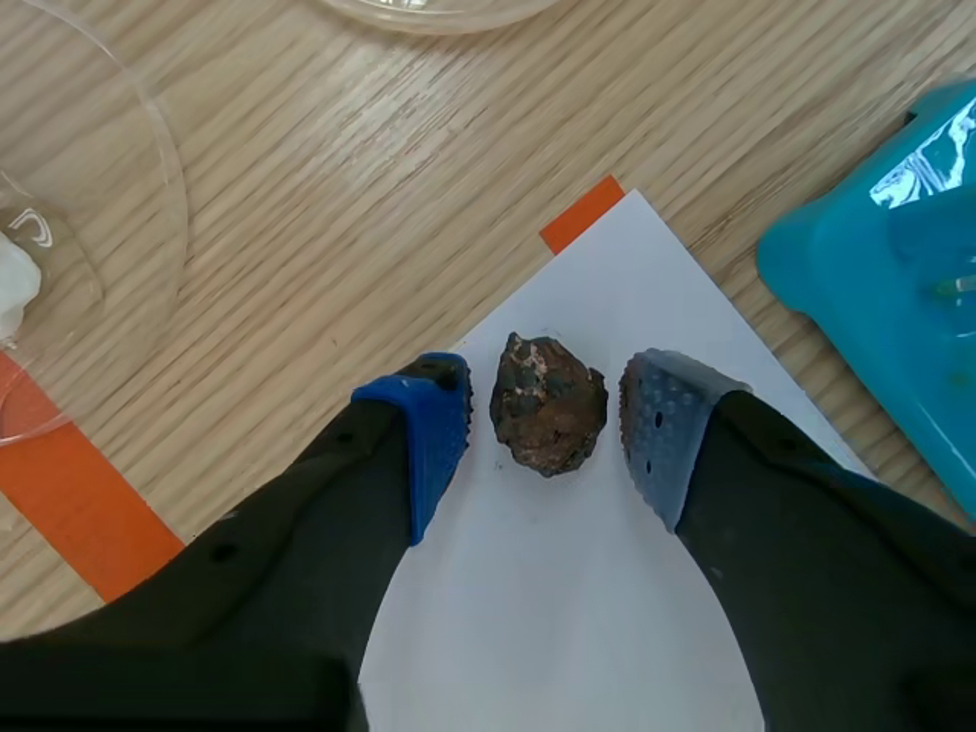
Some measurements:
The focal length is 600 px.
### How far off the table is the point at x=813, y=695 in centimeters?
4.2 centimetres

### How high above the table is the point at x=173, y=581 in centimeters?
5.3 centimetres

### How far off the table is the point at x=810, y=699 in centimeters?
4.1 centimetres

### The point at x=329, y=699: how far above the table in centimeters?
7.4 centimetres

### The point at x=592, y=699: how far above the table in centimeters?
0.0 centimetres

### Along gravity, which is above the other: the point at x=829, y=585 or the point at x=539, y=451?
The point at x=829, y=585

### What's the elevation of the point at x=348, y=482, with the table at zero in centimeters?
3.3 centimetres

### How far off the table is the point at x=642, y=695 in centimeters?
0.0 centimetres

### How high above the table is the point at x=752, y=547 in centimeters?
2.9 centimetres

